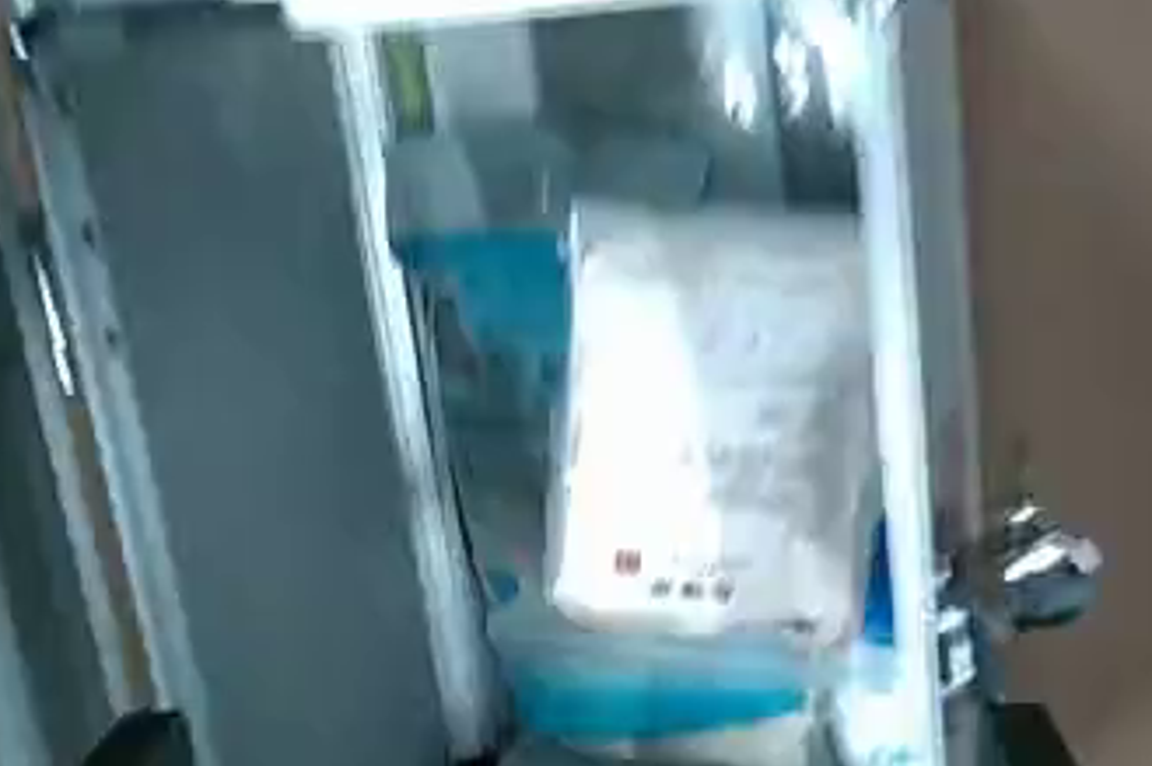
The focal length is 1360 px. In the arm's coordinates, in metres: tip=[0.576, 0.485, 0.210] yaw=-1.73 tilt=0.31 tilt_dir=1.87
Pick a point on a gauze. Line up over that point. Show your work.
Gauze: at (712, 417)
Where the gripper would land: (821, 344)
Offset right in the image ≈ -0.023 m
Offset up in the image ≈ -0.017 m
Image right, in the arm's axes = (cos(yaw), sin(yaw)) = (cos(-1.73), sin(-1.73)) = (-0.159, -0.987)
Image up, in the arm's axes = (-sin(yaw), cos(yaw)) = (0.987, -0.159)
Move = offset right × image right + offset up × image up = -0.023 × (-0.159, -0.987) + (-0.017) × (0.987, -0.159) = (-0.013, 0.025) m
New position = tip + move = (0.576, 0.485) + (-0.013, 0.025) = (0.563, 0.510) m
Distance to move = √((-0.013)² + 0.025²) = 0.028 m
Lined up to begin with (within 0.02 m)? 0.028 ≥ 0.02, so no
